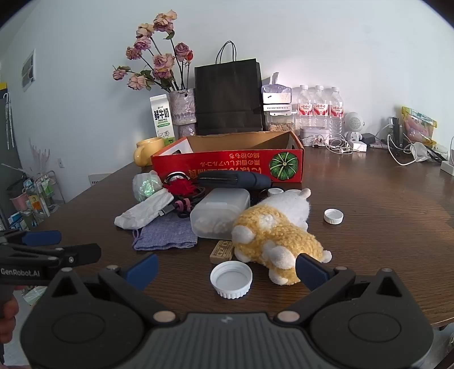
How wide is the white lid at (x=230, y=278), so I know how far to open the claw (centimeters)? 4.2
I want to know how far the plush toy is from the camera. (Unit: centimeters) 20.0
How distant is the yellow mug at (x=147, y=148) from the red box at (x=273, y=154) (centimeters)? 41.4
